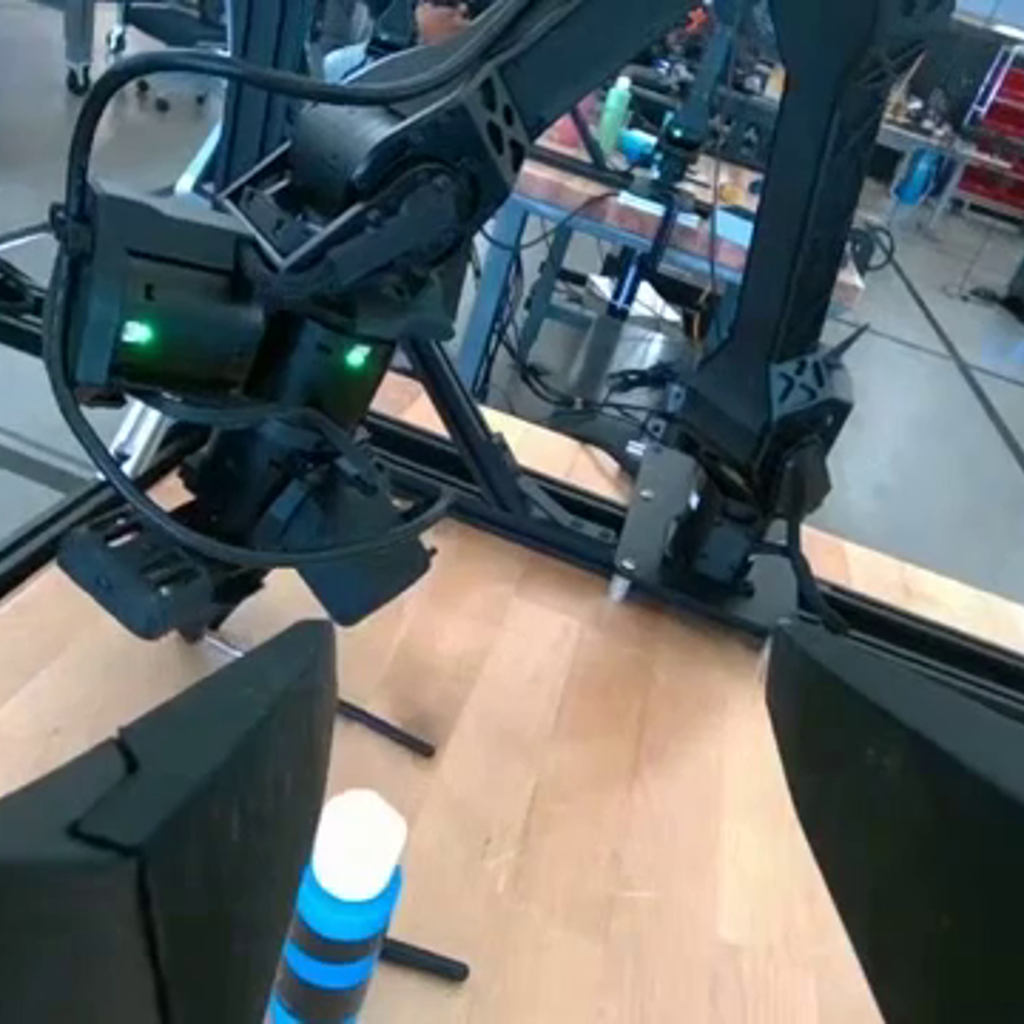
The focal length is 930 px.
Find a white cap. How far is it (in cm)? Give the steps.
Position in the image: (356, 851)
Edges: (341, 896), (375, 794)
Size in pixels = √((375 - 341)² + (896 - 794)²) = 108 px
Real size ≈ 3.2 cm
Depth = focal length × real size / size in pixels = 930 × 3.2 / 108 = 27.6 cm
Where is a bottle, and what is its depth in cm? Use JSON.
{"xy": [615, 112], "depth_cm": 205.1}
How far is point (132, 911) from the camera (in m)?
0.056
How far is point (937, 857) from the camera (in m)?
0.075
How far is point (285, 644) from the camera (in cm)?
9.6
